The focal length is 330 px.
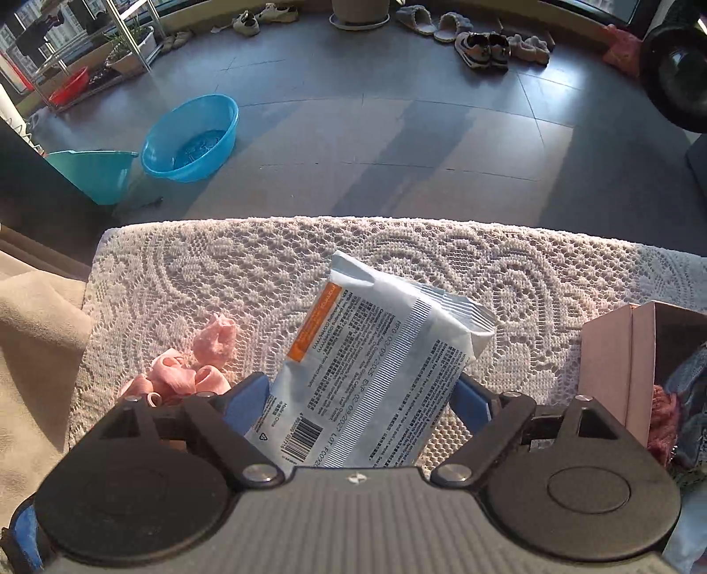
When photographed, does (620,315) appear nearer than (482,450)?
No

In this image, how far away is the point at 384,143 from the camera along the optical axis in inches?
34.28

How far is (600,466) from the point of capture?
0.050 m

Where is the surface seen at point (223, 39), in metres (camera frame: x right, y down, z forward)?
(-0.659, -1.279, 1.157)

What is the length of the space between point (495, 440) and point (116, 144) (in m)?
1.565

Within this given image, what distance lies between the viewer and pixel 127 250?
0.742ft

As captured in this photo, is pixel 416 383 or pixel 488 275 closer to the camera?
pixel 416 383

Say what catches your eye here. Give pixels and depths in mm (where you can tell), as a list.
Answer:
- pink box (619, 366): 137 mm
- white wipes pack (376, 366): 114 mm
- lace cloth (220, 273)

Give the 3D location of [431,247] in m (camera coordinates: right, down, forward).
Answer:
(0.046, -0.032, 0.202)

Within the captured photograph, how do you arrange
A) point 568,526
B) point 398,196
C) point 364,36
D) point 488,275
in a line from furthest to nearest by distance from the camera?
point 364,36 > point 398,196 > point 488,275 > point 568,526

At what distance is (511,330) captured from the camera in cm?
18.4

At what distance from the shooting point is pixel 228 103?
0.838 metres

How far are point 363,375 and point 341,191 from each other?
30.48 inches

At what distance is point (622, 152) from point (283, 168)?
1207 mm

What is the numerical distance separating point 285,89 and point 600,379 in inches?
47.44

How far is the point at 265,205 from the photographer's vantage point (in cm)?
82.7

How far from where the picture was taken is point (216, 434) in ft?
0.223

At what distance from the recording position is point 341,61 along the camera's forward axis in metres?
1.010
